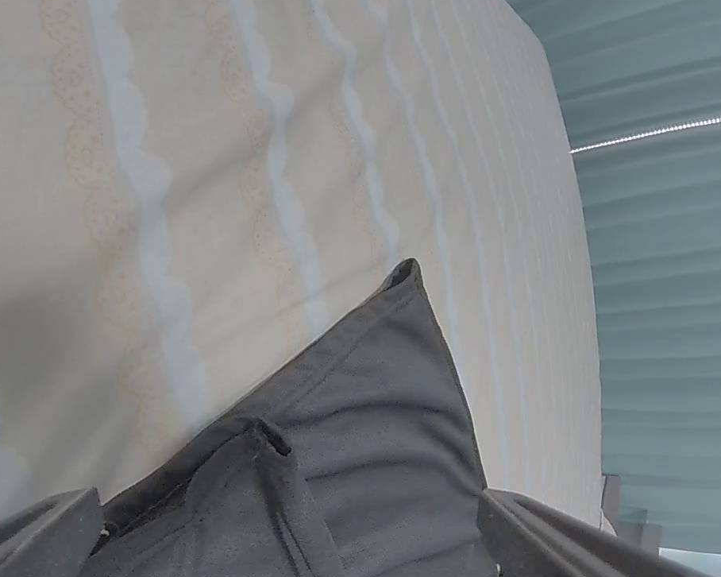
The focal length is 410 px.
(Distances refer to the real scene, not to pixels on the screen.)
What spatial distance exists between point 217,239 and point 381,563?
0.703 feet

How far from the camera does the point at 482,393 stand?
0.382 m

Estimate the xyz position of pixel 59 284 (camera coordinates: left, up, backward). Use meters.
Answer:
(0.095, 0.002, -0.110)

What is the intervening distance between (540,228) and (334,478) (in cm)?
55.6

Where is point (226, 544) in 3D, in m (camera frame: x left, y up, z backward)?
(0.050, -0.103, -0.141)

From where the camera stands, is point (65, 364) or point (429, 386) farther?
point (429, 386)

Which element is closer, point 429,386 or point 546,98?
point 429,386

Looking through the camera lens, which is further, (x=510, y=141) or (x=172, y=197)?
(x=510, y=141)

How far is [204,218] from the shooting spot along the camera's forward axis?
0.523ft

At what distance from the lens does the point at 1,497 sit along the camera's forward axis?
0.280 feet

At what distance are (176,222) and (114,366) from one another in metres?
0.060

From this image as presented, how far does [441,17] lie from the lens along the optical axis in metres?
0.430

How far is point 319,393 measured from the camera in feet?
0.649

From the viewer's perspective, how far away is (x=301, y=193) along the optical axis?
207mm

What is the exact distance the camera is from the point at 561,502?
714 mm

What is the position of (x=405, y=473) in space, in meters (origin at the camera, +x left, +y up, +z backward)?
(-0.032, -0.120, -0.258)

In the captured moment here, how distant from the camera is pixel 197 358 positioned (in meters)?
0.152

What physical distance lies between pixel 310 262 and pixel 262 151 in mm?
60

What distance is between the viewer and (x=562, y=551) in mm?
67

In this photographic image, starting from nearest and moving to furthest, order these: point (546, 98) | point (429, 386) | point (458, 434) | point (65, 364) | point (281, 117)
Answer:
1. point (65, 364)
2. point (281, 117)
3. point (429, 386)
4. point (458, 434)
5. point (546, 98)

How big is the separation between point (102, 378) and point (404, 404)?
0.179 metres

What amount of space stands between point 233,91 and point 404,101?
0.574 feet

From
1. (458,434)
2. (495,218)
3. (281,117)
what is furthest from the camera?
(495,218)
